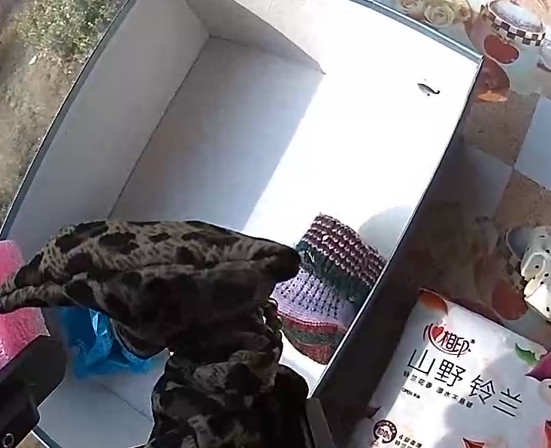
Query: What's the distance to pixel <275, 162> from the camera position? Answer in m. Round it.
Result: around 0.31 metres
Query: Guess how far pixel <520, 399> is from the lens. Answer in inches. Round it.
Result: around 8 inches
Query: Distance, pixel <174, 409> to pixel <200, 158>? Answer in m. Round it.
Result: around 0.26 metres
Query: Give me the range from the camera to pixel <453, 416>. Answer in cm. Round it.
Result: around 20 centimetres
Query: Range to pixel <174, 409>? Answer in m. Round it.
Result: around 0.09 metres
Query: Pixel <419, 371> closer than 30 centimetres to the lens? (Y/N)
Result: Y
